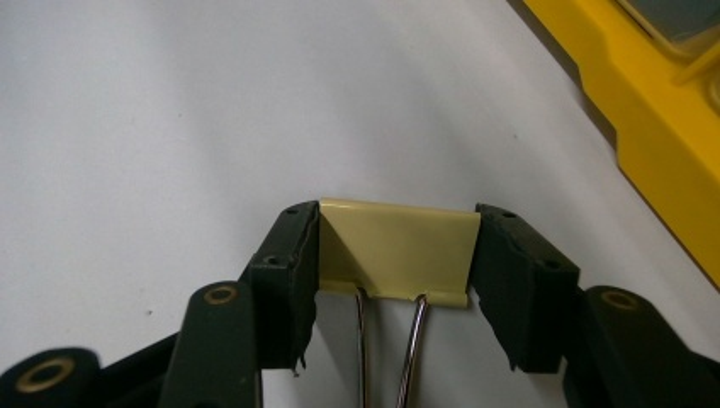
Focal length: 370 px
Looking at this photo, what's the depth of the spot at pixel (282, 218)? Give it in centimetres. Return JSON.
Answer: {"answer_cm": 8.2}
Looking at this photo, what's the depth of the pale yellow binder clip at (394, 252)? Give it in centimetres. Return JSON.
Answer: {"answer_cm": 8.4}
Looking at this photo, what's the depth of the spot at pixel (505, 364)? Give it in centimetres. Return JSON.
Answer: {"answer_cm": 10.0}
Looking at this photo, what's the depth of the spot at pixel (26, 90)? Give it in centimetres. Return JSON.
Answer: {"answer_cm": 12.9}
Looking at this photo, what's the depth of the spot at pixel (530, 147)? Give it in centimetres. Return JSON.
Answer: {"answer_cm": 12.2}
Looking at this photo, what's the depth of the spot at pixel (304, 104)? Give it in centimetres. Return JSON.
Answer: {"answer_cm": 12.7}
